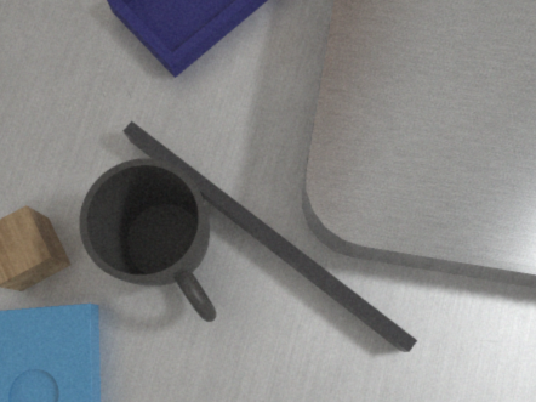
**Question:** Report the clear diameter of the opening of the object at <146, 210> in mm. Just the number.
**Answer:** 71

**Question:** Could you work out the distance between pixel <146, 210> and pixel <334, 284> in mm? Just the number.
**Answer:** 154

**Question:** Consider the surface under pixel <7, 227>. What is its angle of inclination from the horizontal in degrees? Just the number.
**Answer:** 0

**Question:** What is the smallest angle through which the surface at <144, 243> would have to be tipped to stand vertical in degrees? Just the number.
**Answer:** 90

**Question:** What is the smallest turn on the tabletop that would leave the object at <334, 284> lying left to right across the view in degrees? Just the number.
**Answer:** 38

